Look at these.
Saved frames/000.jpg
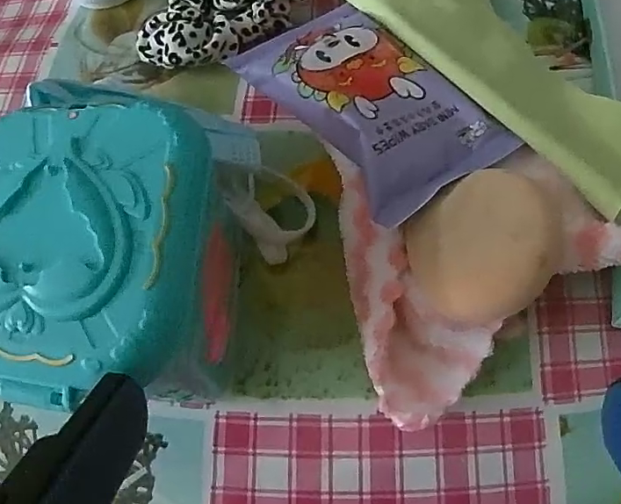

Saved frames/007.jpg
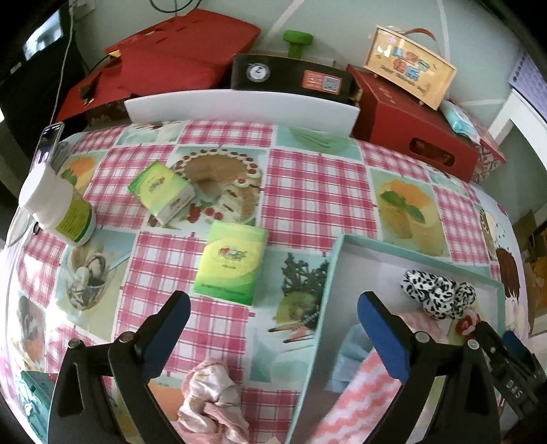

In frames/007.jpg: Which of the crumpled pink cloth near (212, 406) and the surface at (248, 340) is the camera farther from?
The surface at (248, 340) is farther.
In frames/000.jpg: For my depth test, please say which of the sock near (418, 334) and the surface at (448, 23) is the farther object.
Probably the surface at (448, 23).
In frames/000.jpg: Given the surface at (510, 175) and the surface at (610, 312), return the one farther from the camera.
Looks like the surface at (610, 312).
